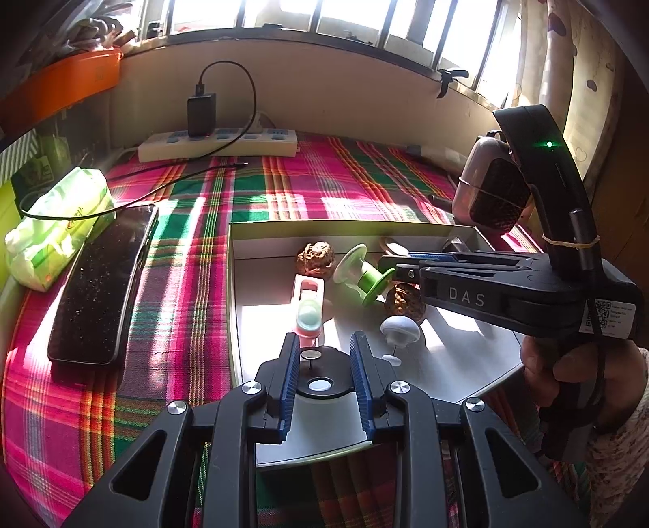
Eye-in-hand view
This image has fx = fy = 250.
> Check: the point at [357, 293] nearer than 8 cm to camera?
No.
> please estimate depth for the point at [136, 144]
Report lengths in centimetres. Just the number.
34.3
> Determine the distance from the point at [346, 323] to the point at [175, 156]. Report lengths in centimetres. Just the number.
34.5
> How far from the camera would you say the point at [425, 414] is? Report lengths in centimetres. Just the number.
6.3
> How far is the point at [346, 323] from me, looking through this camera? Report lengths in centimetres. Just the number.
16.7
